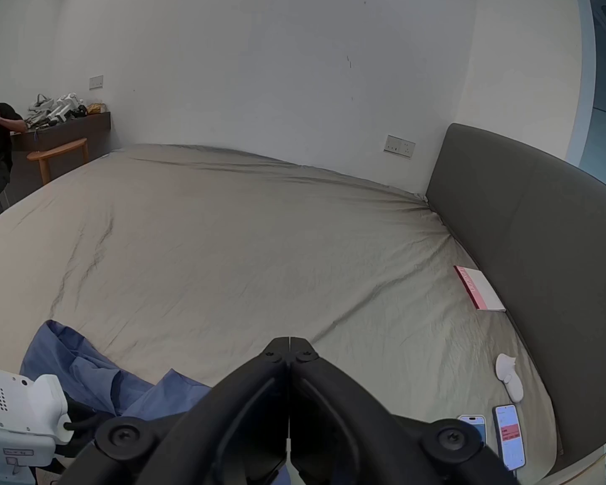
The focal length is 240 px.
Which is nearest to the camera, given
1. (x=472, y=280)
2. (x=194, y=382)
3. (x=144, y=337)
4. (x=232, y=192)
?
(x=194, y=382)

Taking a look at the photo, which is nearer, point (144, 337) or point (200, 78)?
point (144, 337)

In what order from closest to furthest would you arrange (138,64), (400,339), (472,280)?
(400,339) → (472,280) → (138,64)

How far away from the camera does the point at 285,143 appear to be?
4.222 ft

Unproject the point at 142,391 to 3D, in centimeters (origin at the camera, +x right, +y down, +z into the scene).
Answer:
(-23.3, 22.2, 25.2)

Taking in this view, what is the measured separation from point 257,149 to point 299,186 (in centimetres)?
46.6

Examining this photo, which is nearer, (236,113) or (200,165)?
(200,165)

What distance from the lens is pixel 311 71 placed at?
3.456 ft

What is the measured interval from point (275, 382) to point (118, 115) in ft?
6.460

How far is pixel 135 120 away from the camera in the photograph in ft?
4.021

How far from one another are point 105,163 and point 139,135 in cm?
46.6

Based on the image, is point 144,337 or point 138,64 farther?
point 138,64

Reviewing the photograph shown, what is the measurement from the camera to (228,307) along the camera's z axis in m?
0.448

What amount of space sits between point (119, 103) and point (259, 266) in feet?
5.486

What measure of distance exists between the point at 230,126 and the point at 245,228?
0.882m

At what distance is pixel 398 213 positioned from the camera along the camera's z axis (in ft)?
3.381

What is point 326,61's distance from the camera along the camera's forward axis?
40.02 inches

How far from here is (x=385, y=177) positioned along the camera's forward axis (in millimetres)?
1337

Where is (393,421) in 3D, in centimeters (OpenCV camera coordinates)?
(2.6, 5.0, 5.2)

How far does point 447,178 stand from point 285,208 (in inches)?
35.08

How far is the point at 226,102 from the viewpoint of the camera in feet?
3.833

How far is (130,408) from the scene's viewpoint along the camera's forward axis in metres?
0.218

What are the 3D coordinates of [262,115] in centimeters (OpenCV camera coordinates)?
(-22.0, -71.4, 120.5)
